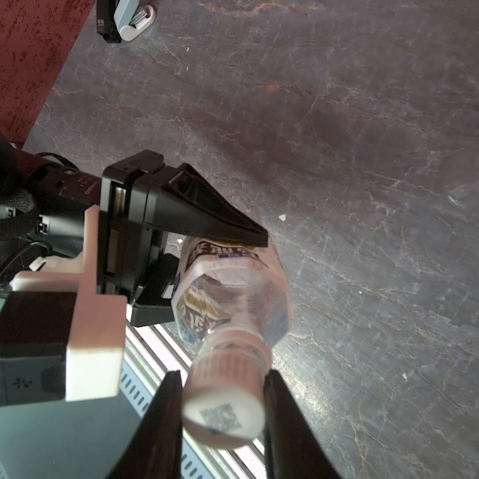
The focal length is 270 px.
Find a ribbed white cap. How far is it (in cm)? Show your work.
Pixel: (224, 410)
Edges: (185, 384), (263, 392)
Size in the image = sqrt((263 - 185)**2 + (392 - 384)**2) = 78 px
Real size ~ 2.6 cm
Depth = focal length * real size / size in the image = 270 * 2.6 / 78 = 9.0 cm
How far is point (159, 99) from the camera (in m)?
0.437
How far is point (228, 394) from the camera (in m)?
0.085
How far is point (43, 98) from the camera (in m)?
0.584
